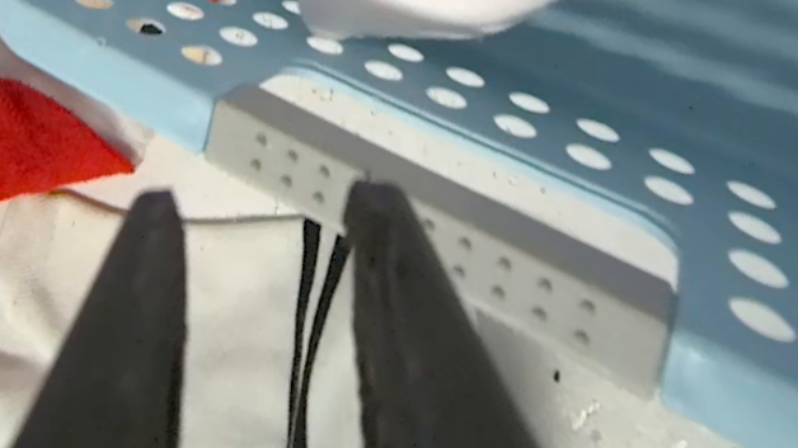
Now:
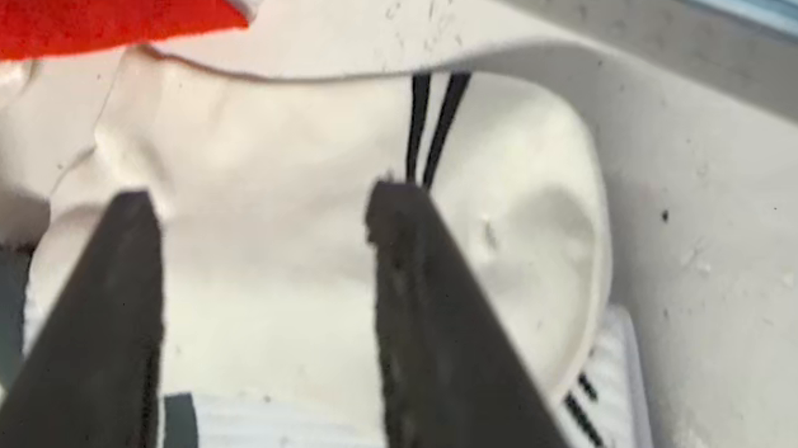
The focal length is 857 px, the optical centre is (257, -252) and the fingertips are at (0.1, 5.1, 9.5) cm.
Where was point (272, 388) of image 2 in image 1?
out of view
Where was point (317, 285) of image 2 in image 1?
out of view
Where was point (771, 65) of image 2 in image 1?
[611, 330]
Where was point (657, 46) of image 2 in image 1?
[497, 297]
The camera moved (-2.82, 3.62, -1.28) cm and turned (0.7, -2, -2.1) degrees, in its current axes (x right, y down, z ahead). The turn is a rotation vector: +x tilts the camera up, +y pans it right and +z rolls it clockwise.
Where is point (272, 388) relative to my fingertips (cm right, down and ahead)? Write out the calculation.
Match in image 1: out of view, so can't triangulate
Depth ≈ 23.7 cm
Right of the camera ≈ 0.4 cm
Down from the camera ≈ 16.6 cm
From the fingertips = (right, down, depth) - fingertips = (0.4, 16.6, 23.7) - (0.1, 5.1, 9.5) = (0.3, 11.5, 14.2) cm
Is that point where the fingertips would close? no
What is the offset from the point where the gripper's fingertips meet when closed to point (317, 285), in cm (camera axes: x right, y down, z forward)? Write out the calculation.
Match in image 1: out of view, so can't triangulate
Depth ≈ 23.1 cm
Right of the camera ≈ 1.6 cm
Down from the camera ≈ 13.6 cm
From the fingertips = (right, down, depth) - fingertips = (1.6, 13.6, 23.1) - (0.1, 5.1, 9.5) = (1.5, 8.5, 13.6) cm
Is that point where the fingertips would close? no
